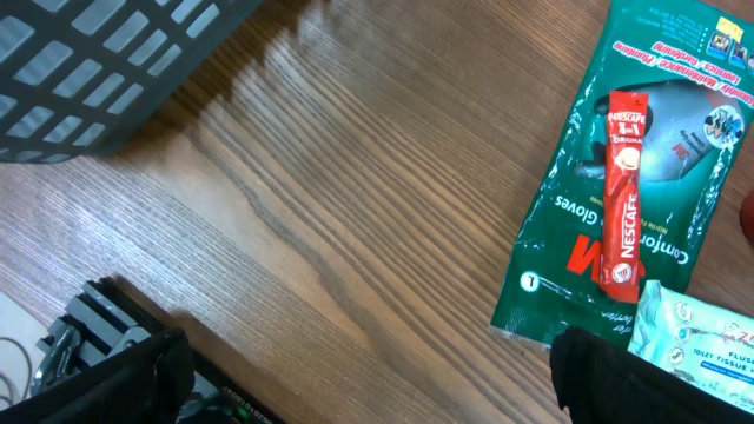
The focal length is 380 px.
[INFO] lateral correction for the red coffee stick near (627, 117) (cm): right: 18.5
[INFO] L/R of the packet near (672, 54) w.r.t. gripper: right
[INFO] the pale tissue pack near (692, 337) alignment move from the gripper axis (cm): right: 22.1 and down: 12.3
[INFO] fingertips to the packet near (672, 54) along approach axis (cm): 24.0
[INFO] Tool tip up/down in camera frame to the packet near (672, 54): up
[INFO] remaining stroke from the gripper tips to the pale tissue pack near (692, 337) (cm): 13.0
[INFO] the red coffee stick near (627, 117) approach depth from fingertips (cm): 21.4
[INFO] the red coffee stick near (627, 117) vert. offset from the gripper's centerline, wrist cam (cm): up: 1.2
